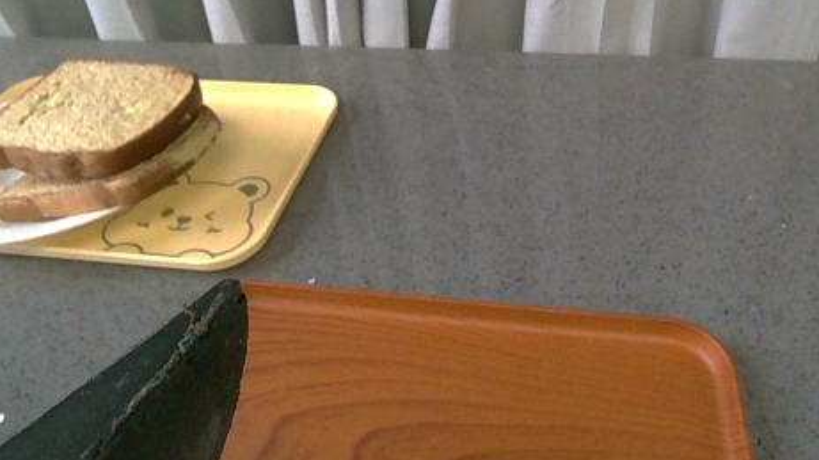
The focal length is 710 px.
[request] by how far is the brown wooden tray at (x=482, y=437) above or below the gripper axis in the wrist cam image
(Unit: metres)
[reply] Nudge it 0.231 meters down.
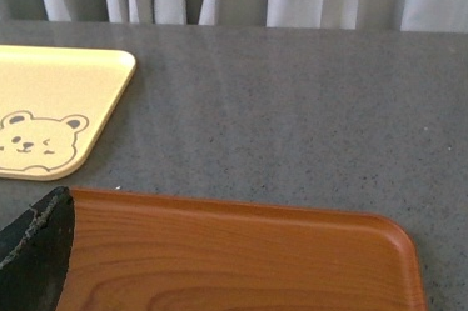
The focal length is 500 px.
[request] by how far is the wooden tray at (x=227, y=297) above or below the gripper axis in the wrist cam image
(Unit: metres)
[reply] Nudge it 0.231 meters down.
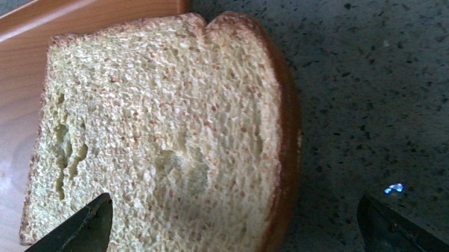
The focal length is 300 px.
[request] by how far is the full slice above or below the gripper axis in the wrist cam image
(Unit: metres)
[reply] Nudge it 0.009 meters up.
